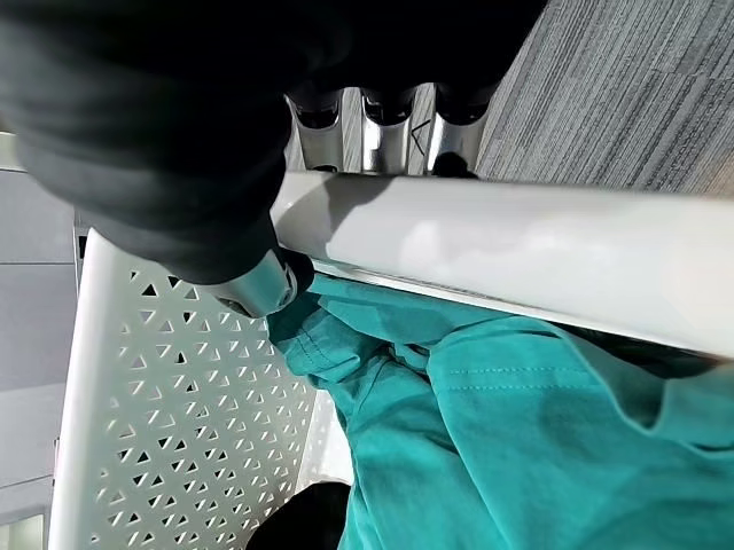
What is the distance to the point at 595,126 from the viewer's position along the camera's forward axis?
0.629 meters

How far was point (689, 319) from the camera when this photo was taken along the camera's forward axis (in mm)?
61

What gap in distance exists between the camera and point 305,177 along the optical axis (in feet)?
0.338

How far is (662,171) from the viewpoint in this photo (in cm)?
56.5

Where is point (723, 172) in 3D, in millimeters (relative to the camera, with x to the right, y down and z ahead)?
(532, -170, 510)

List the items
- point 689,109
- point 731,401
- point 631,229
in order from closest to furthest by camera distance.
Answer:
point 631,229
point 731,401
point 689,109

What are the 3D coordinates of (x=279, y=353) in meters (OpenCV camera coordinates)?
(-0.039, 0.034, 0.200)

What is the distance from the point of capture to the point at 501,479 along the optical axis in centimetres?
11.9

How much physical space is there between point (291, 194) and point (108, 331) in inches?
3.04

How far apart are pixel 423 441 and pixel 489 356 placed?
46mm

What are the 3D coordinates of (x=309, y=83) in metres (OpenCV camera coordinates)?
(-0.009, -0.044, 0.077)

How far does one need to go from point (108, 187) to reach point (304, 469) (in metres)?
0.249

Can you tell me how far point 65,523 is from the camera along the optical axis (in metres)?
0.129

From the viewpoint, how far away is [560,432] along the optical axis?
0.116 metres

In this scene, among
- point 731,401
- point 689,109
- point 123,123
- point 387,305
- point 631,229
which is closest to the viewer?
point 123,123

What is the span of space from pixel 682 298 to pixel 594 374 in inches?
2.11

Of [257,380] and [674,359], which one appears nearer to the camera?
[674,359]

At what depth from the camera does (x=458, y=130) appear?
0.111 metres

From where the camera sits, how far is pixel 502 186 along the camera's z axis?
0.075 m

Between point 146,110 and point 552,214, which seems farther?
point 552,214

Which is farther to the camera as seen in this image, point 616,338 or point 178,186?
point 616,338

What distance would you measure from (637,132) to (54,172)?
2.555 ft

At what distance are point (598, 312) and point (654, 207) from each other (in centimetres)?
2.0
